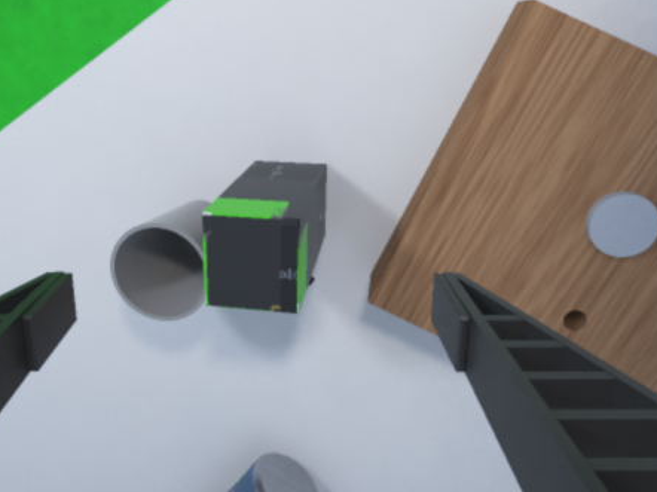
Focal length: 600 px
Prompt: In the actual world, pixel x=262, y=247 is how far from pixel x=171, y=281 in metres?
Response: 0.136 m

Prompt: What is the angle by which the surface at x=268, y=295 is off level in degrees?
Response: 0 deg

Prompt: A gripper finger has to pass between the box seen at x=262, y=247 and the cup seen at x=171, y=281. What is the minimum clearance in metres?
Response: 0.010 m

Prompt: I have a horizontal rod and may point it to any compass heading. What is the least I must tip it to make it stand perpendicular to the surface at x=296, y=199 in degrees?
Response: 0 deg

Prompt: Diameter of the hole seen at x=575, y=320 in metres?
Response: 0.015 m

